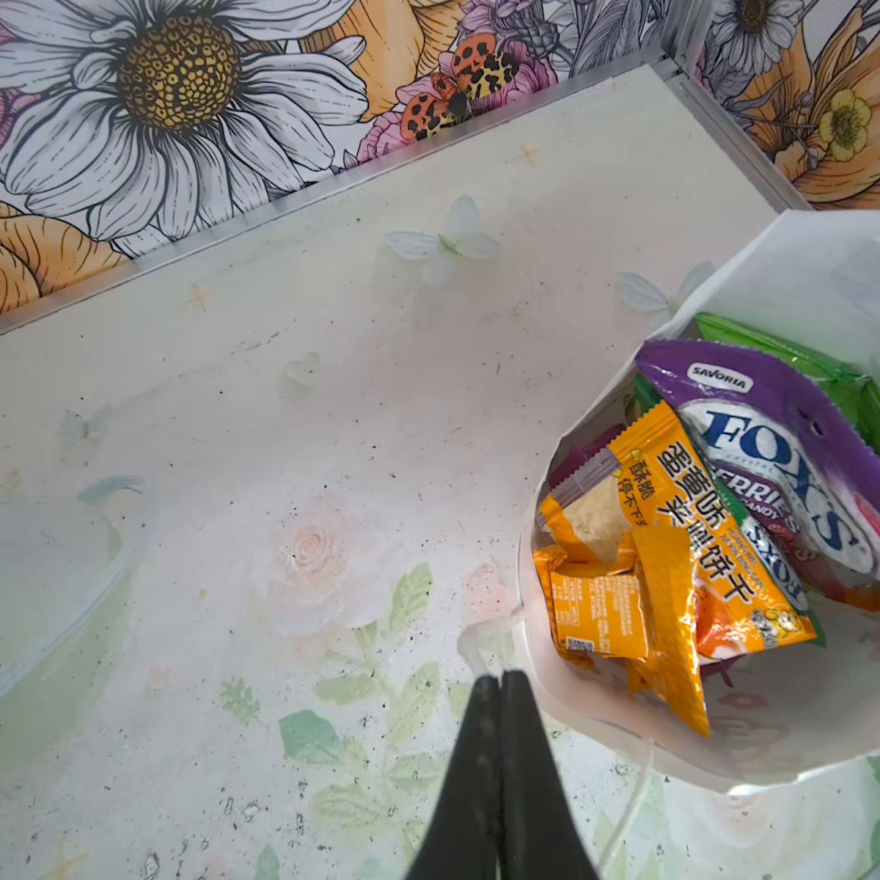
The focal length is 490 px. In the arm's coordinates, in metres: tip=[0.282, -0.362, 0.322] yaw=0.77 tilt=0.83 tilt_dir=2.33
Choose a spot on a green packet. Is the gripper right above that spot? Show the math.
Green packet: at (855, 392)
Where the gripper would land: (502, 645)
Offset right in the image ~ 0.185 m
Offset up in the image ~ 0.120 m
Image right, in the arm's axes = (cos(yaw), sin(yaw)) = (cos(0.77), sin(0.77)) = (0.718, 0.696)
Image up, in the arm's axes = (-sin(yaw), cos(yaw)) = (-0.696, 0.718)
Move = offset right * image right + offset up * image up = 0.185 * (0.718, 0.696) + 0.120 * (-0.696, 0.718) = (0.049, 0.215) m
Goal = tip + move = (0.282, -0.362) + (0.049, 0.215) = (0.331, -0.147) m
Distance to move = sqrt(0.049**2 + 0.215**2) = 0.221 m
Lined up (within 0.02 m)? 0.221 >= 0.02, so no
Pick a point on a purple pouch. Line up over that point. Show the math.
Purple pouch: at (782, 444)
Where the gripper would land: (502, 645)
Offset right in the image ~ 0.112 m
Offset up in the image ~ 0.077 m
Image right, in the arm's axes = (cos(yaw), sin(yaw)) = (cos(0.77), sin(0.77)) = (0.718, 0.696)
Image up, in the arm's axes = (-sin(yaw), cos(yaw)) = (-0.696, 0.718)
Move = offset right * image right + offset up * image up = 0.112 * (0.718, 0.696) + 0.077 * (-0.696, 0.718) = (0.027, 0.133) m
Goal = tip + move = (0.282, -0.362) + (0.027, 0.133) = (0.309, -0.229) m
Distance to move = sqrt(0.027**2 + 0.133**2) = 0.136 m
Already lined up (within 0.02 m)? 0.136 >= 0.02, so no
